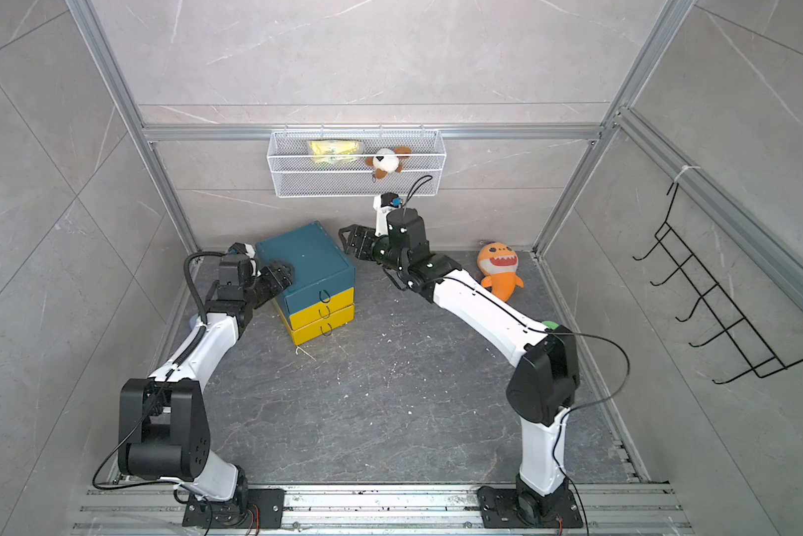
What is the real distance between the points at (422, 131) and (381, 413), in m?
0.709
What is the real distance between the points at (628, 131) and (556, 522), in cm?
87.7
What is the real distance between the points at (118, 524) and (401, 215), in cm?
84.4
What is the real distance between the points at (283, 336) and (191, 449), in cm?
58.3
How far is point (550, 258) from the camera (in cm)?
125.4
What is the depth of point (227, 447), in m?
0.838
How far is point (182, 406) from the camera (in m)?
0.446
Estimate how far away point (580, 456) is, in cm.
82.2
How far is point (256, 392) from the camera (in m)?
0.917
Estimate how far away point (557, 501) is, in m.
0.655
